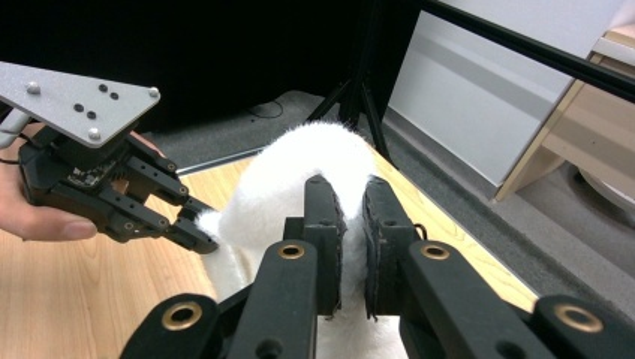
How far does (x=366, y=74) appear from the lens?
144.7 cm

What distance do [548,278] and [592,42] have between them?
2.630 ft

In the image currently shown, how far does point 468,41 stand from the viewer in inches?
51.87

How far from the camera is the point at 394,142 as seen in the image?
1.696 metres

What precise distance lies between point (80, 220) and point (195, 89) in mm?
1353

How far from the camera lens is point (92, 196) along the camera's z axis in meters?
0.212

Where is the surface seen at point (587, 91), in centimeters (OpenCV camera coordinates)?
(89.7, -28.9, 106.9)

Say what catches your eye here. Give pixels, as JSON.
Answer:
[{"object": "hat", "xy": [286, 183]}]

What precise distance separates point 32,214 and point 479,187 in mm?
1575

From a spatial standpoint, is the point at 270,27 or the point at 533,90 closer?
the point at 533,90

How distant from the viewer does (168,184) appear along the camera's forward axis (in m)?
0.251

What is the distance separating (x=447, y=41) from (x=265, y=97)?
890mm

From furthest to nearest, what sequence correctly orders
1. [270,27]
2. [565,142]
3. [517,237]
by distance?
[270,27]
[517,237]
[565,142]

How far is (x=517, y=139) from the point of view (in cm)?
128.3

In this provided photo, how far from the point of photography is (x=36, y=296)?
345mm

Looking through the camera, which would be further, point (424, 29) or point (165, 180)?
point (424, 29)

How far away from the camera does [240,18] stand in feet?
4.335

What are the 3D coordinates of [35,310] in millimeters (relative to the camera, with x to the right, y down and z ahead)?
(-292, 136, 335)
